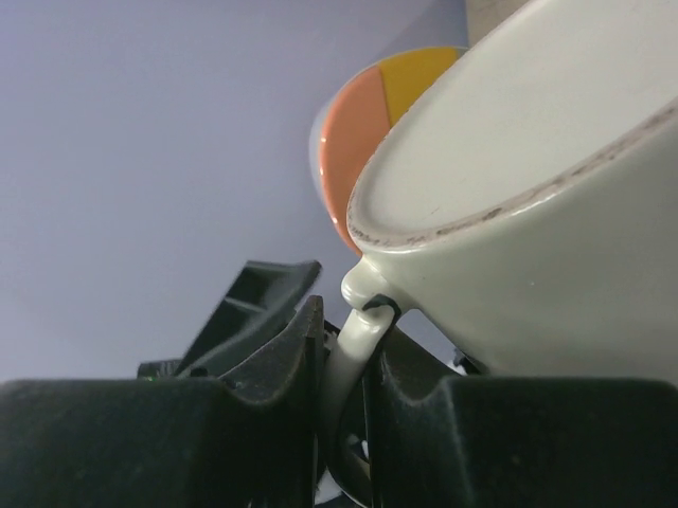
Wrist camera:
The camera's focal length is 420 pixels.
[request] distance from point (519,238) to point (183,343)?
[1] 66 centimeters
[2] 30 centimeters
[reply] [1]
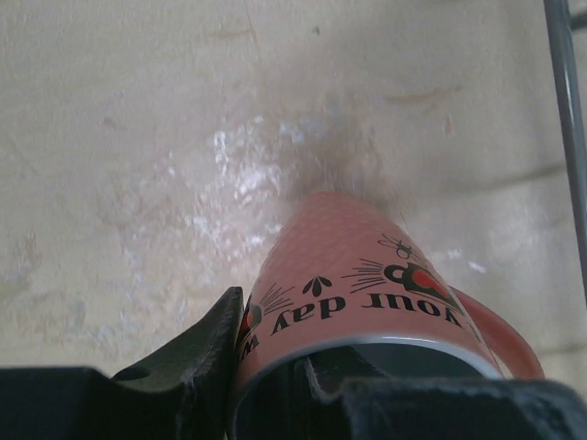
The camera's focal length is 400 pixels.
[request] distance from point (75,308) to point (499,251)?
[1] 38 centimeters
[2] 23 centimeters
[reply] [2]
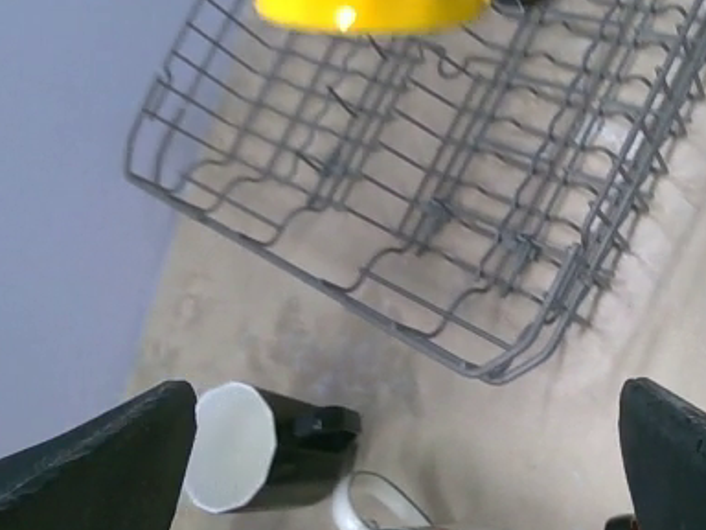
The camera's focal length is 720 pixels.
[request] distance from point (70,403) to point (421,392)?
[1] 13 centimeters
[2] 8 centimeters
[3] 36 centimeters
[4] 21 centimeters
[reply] [3]
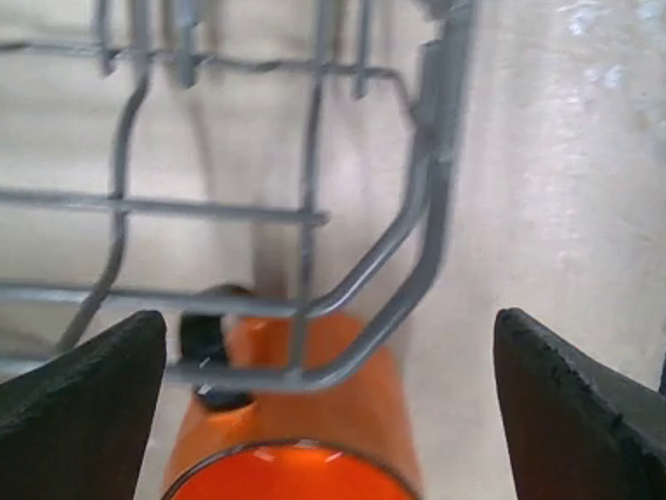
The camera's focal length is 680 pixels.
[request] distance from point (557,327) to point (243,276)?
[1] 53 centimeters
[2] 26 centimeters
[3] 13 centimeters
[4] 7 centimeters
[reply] [3]
